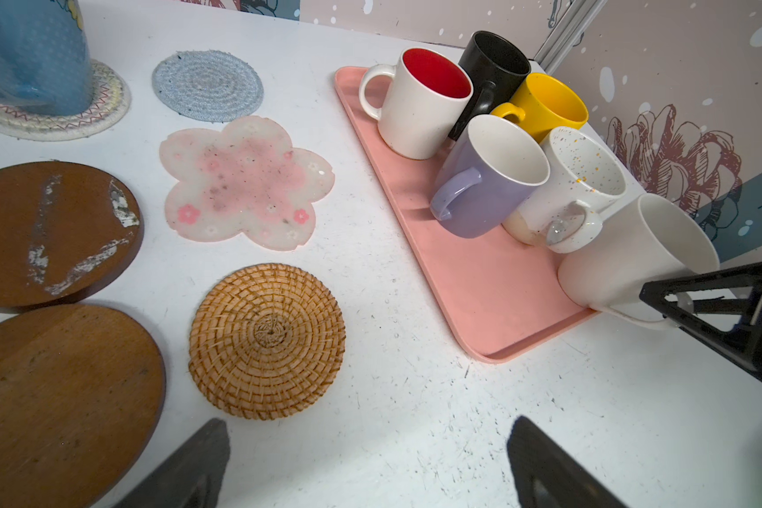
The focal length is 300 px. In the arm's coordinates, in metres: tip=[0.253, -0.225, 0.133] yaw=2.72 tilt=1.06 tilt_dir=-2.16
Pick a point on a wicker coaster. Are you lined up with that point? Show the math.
Wicker coaster: at (267, 340)
Where the gripper would land, going straight down: (306, 450)
Error right in the image ≈ -0.035 m
Error up in the image ≈ 0.062 m
Image right, in the arm's axes = (cos(yaw), sin(yaw)) = (cos(2.72), sin(2.72)) = (-0.912, 0.409)
Image up, in the arm's axes = (-sin(yaw), cos(yaw)) = (-0.409, -0.912)
Move = error right × image right + error up × image up = -0.035 × (-0.912, 0.409) + 0.062 × (-0.409, -0.912) = (0.007, -0.071) m
New position = tip + move = (0.253, -0.225) + (0.007, -0.071) = (0.260, -0.296) m
Length of the move = √(0.007² + (-0.071)²) = 0.071 m
Lined up (within 0.02 m)? 0.071 ≥ 0.02, so no
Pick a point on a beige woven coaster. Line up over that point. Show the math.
Beige woven coaster: at (48, 122)
Where the gripper would land, going straight down: (306, 450)
Error right in the image ≈ -0.230 m
Error up in the image ≈ 0.210 m
Image right, in the arm's axes = (cos(yaw), sin(yaw)) = (cos(2.72), sin(2.72)) = (-0.912, 0.409)
Image up, in the arm's axes = (-sin(yaw), cos(yaw)) = (-0.409, -0.912)
Move = error right × image right + error up × image up = -0.230 × (-0.912, 0.409) + 0.210 × (-0.409, -0.912) = (0.124, -0.286) m
New position = tip + move = (0.253, -0.225) + (0.124, -0.286) = (0.377, -0.511) m
Length of the move = √(0.124² + (-0.286)²) = 0.312 m
Lined up to begin with (within 0.02 m)? 0.312 ≥ 0.02, so no
